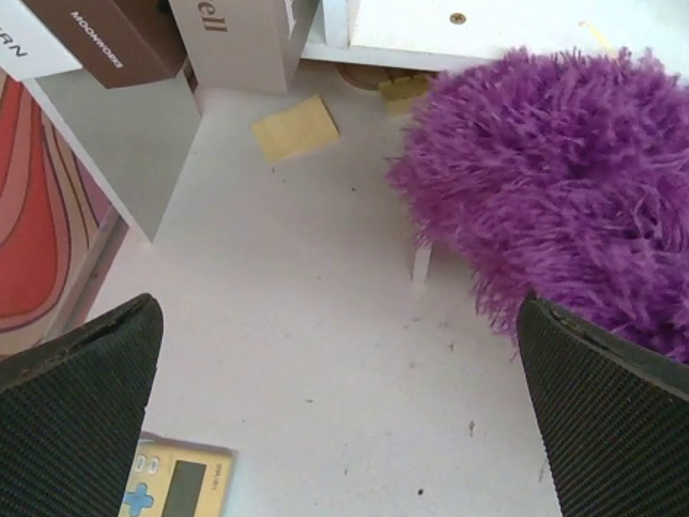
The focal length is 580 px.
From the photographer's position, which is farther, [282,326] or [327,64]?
[327,64]

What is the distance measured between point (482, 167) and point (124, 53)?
16.2 centimetres

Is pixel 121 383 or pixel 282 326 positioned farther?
pixel 282 326

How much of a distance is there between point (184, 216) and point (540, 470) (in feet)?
1.183

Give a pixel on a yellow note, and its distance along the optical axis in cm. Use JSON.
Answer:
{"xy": [294, 127], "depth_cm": 56.0}

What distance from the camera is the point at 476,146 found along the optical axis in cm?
24.8

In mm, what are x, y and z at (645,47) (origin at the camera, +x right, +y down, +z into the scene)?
(140, -98, 261)

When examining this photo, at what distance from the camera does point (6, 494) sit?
0.269 feet

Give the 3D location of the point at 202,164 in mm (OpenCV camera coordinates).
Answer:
(-137, -91, 550)

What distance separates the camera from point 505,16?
0.902ft

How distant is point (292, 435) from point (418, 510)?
0.338ft

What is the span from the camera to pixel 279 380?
0.450 m

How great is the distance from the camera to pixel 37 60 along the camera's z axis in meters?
0.253

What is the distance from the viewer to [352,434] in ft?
1.402

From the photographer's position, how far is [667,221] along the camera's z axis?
0.216 metres

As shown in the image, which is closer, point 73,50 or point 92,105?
point 73,50

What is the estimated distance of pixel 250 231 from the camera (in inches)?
20.19

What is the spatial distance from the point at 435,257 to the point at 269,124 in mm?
213

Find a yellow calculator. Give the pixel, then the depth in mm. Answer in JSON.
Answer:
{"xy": [171, 510], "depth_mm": 395}
